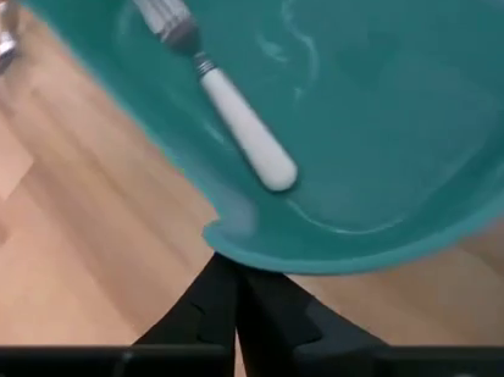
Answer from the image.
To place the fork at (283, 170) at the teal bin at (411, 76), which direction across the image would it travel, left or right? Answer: right
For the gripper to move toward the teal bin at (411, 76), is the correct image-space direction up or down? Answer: up
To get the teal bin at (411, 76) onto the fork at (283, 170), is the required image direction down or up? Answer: down
